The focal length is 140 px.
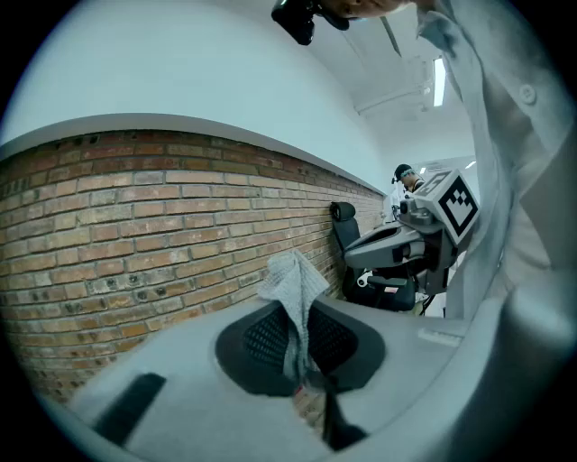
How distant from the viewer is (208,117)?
0.36 metres

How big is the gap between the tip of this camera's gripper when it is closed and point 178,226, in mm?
529

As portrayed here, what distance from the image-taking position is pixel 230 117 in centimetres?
41.1

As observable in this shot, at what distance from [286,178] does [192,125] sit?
554 mm

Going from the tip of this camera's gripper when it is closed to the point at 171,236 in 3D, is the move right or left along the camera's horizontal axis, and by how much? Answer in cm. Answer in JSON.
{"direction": "left", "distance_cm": 44.2}

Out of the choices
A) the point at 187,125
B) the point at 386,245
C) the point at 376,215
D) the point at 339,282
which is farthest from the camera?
the point at 376,215

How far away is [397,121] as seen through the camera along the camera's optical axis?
2.25m

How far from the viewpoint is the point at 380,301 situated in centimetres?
76.8

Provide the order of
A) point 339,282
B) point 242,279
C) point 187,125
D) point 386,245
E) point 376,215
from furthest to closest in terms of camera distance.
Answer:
point 376,215
point 339,282
point 242,279
point 187,125
point 386,245

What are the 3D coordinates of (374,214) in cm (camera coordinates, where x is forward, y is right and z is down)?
(223.2, 151.4, -26.2)

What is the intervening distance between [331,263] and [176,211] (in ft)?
3.62

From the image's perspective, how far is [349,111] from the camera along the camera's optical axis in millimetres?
1413

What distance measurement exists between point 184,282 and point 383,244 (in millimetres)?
614

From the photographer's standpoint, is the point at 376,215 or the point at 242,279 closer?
the point at 242,279

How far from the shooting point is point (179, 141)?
40.3 centimetres

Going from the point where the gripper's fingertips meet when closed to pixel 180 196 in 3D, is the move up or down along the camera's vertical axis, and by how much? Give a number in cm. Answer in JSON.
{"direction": "up", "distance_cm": 17.7}

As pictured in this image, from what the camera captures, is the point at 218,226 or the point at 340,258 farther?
the point at 340,258

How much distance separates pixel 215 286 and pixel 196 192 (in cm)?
39.0

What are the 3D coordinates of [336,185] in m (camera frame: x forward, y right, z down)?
(1.248, 0.443, -0.421)

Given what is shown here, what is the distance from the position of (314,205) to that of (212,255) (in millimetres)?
740

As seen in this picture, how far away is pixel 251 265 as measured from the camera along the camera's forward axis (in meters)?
0.62

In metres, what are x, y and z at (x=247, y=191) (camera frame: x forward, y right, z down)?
(0.624, -0.209, -0.178)

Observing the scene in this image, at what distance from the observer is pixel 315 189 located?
3.299 ft

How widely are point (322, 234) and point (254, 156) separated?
0.72 meters

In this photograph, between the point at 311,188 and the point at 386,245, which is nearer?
the point at 386,245

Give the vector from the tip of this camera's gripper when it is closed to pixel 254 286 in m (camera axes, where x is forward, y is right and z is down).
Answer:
(0.517, -0.187, 0.231)

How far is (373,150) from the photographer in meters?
2.08
